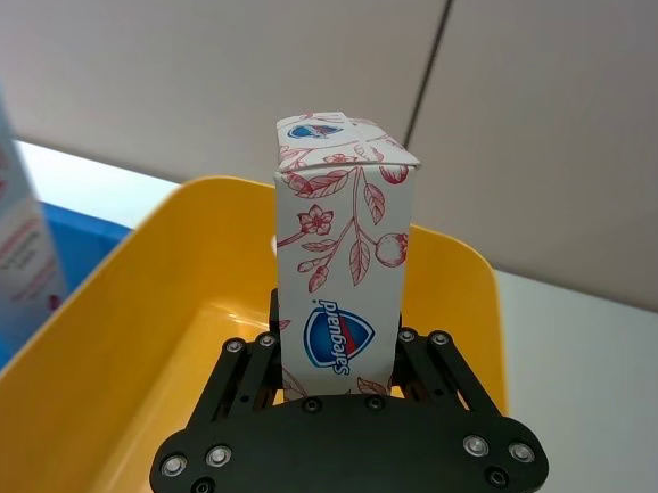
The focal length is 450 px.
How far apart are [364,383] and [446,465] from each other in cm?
4.8

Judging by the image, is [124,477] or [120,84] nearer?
[124,477]

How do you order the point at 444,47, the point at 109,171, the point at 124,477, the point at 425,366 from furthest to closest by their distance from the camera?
the point at 109,171, the point at 444,47, the point at 124,477, the point at 425,366

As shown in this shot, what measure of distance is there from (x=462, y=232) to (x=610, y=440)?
21.7 centimetres

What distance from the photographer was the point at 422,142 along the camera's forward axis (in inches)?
16.06

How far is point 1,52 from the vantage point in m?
0.426

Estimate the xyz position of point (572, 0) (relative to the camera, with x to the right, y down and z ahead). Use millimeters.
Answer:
(172, -174, 319)

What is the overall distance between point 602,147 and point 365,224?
0.348 m

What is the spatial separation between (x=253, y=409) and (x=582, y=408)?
30.4 centimetres

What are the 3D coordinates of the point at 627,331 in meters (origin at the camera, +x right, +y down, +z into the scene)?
(0.268, 0.077, 0.402)

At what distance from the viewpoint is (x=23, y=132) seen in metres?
0.481

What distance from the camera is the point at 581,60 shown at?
34.1 centimetres

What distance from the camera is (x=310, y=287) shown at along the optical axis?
0.128 m

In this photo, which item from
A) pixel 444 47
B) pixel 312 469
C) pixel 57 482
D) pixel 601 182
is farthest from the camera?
pixel 601 182

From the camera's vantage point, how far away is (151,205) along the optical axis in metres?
0.419

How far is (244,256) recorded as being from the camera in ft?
1.036

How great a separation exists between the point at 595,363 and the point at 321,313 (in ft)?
1.086

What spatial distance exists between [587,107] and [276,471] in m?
0.377

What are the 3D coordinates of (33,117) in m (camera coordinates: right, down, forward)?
(-0.315, -0.137, 0.466)

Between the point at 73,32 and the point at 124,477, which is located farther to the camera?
the point at 73,32

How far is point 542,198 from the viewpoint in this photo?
16.46 inches

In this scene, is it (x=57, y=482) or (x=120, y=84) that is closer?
(x=57, y=482)

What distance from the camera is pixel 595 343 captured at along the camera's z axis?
38.4 cm
